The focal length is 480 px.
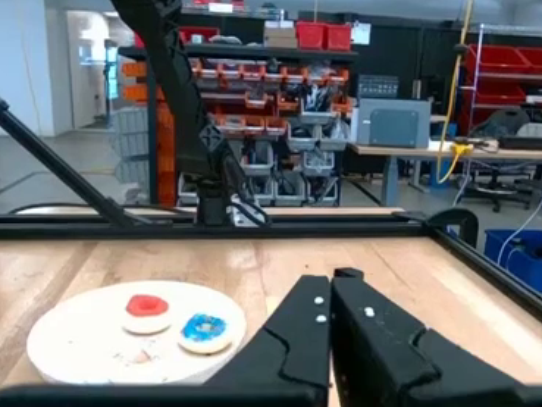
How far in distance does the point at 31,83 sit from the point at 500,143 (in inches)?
163.37

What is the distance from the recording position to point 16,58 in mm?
4506

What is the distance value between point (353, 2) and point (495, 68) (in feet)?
5.99

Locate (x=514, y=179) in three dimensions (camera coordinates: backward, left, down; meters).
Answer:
(-3.624, -1.891, -0.182)

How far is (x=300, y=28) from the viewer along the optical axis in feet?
6.99

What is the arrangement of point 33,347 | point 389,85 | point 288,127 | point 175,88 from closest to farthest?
1. point 33,347
2. point 175,88
3. point 288,127
4. point 389,85

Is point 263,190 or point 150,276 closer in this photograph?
point 150,276

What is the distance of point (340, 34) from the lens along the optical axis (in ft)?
6.99

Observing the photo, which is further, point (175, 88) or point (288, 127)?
point (288, 127)

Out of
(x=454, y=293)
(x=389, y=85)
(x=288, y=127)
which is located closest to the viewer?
(x=454, y=293)

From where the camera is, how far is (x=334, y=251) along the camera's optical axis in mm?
716

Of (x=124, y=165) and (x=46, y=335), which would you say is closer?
(x=46, y=335)

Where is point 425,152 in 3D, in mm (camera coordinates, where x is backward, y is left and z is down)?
(-2196, -720, -239)

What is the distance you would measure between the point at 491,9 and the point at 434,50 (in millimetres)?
1912

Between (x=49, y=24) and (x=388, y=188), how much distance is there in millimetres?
3791

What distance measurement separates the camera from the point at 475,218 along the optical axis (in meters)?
0.79

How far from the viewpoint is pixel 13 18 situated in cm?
443.3

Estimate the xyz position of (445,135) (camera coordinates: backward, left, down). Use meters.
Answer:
(-2.434, -0.906, -0.350)

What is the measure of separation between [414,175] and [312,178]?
1721 mm

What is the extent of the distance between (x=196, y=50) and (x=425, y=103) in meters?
1.08

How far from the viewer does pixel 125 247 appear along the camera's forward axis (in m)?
0.70

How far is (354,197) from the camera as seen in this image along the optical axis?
3.36 m

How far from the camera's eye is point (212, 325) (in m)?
0.46
